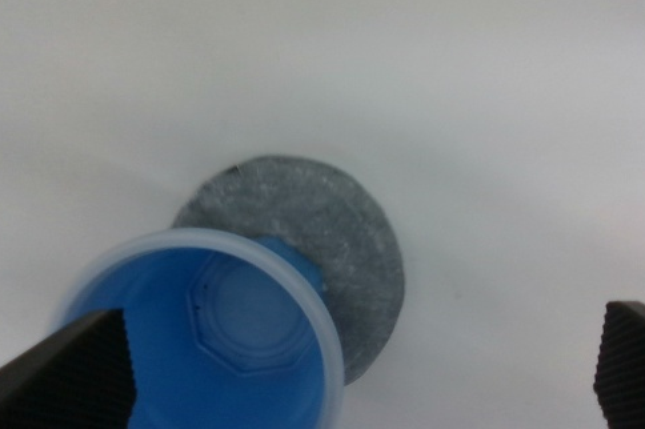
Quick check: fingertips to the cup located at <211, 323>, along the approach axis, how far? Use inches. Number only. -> 3.5
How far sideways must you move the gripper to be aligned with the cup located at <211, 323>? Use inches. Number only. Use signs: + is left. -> 2.2
